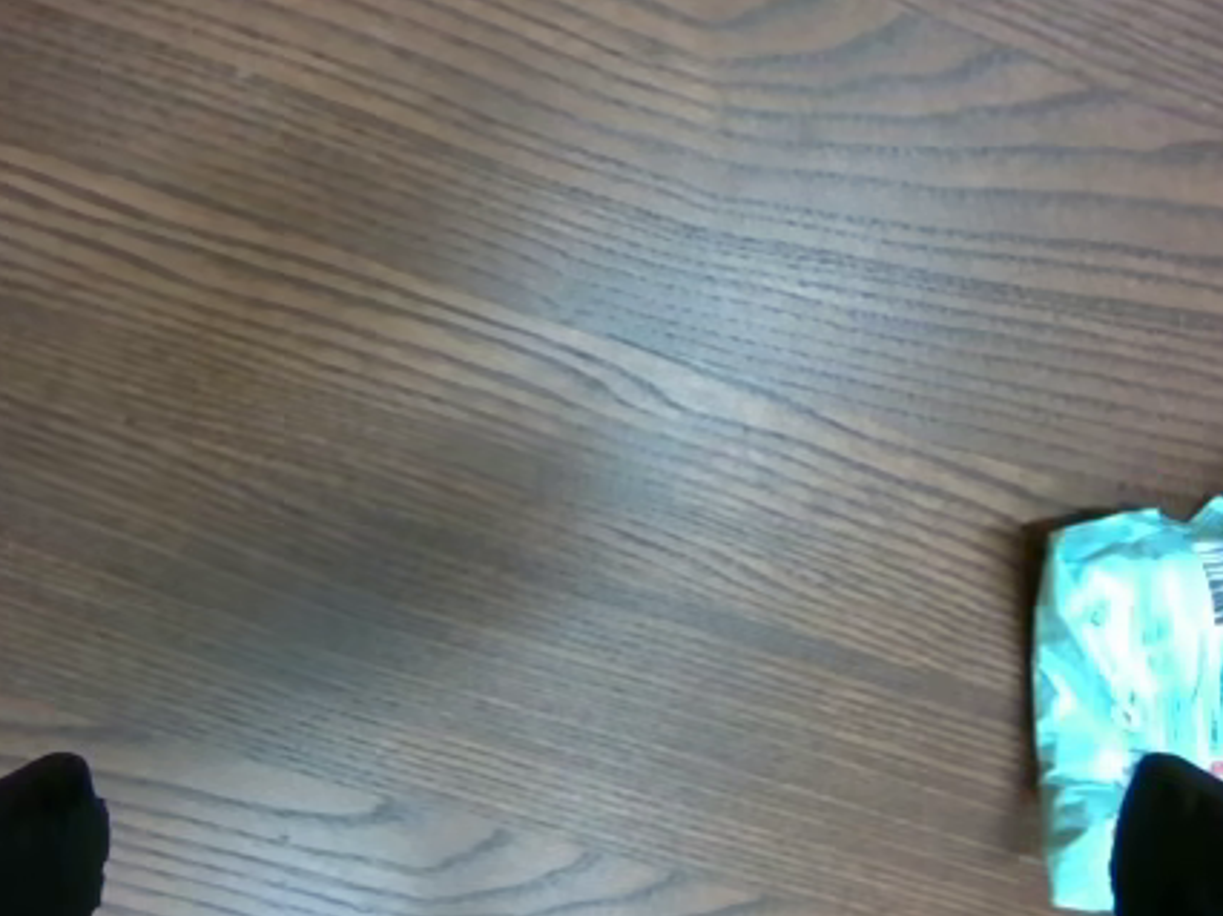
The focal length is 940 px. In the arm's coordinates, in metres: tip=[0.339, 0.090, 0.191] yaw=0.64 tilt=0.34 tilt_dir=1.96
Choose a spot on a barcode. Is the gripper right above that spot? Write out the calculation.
Barcode: at (1212, 552)
Where the gripper would land: (505, 512)
Gap right in the image ≈ 0.222 m
Gap up in the image ≈ -0.010 m
Image right, in the arm's axes = (cos(yaw), sin(yaw)) = (cos(0.64), sin(0.64)) = (0.802, 0.597)
Image up, in the arm's axes = (-sin(yaw), cos(yaw)) = (-0.597, 0.802)
Move = gap right × image right + gap up × image up = 0.222 × (0.802, 0.597) + (-0.010) × (-0.597, 0.802) = (0.184, 0.125) m
Goal = tip + move = (0.339, 0.090) + (0.184, 0.125) = (0.523, 0.215) m
Length of the move = √(0.184² + 0.125²) = 0.222 m
Lined up (within 0.02 m)? 0.222 ≥ 0.02, so no
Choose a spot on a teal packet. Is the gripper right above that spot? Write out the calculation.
Teal packet: at (1149, 636)
Where the gripper would land: (505, 512)
Gap right in the image ≈ 0.202 m
Gap up in the image ≈ -0.037 m
Image right, in the arm's axes = (cos(yaw), sin(yaw)) = (cos(0.64), sin(0.64)) = (0.802, 0.597)
Image up, in the arm's axes = (-sin(yaw), cos(yaw)) = (-0.597, 0.802)
Move = gap right × image right + gap up × image up = 0.202 × (0.802, 0.597) + (-0.037) × (-0.597, 0.802) = (0.184, 0.091) m
Goal = tip + move = (0.339, 0.090) + (0.184, 0.091) = (0.523, 0.181) m
Length of the move = √(0.184² + 0.091²) = 0.205 m
Lined up (within 0.02 m)? 0.205 ≥ 0.02, so no
